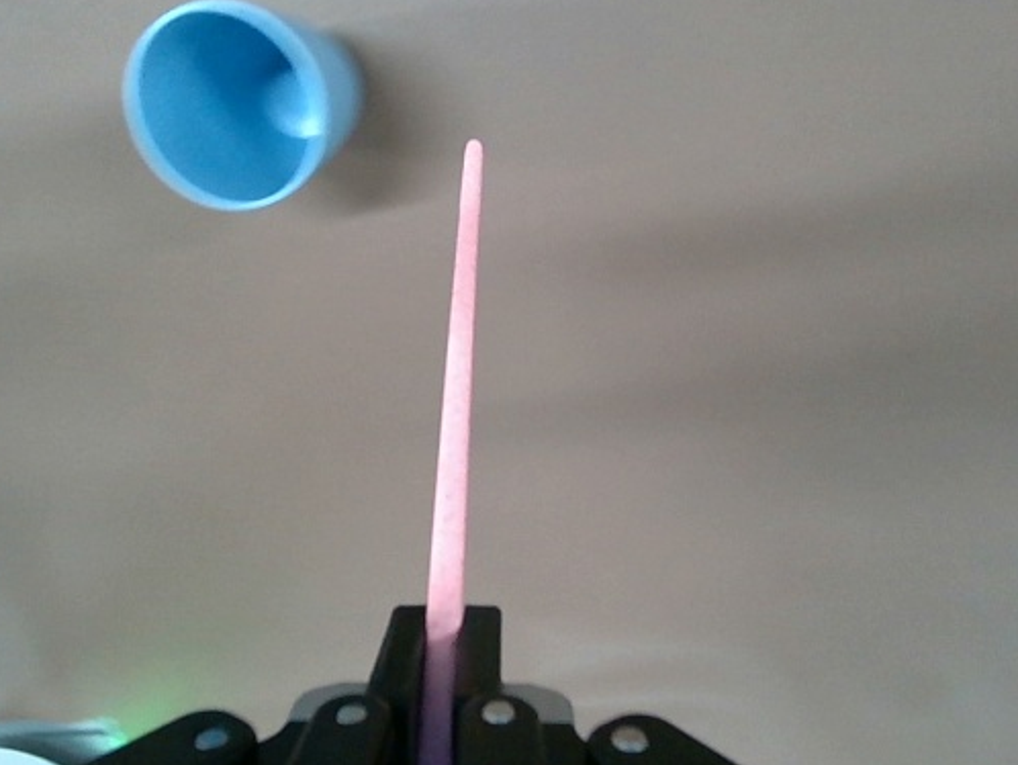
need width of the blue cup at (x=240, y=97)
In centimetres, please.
8.6 cm
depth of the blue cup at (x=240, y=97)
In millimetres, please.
388 mm
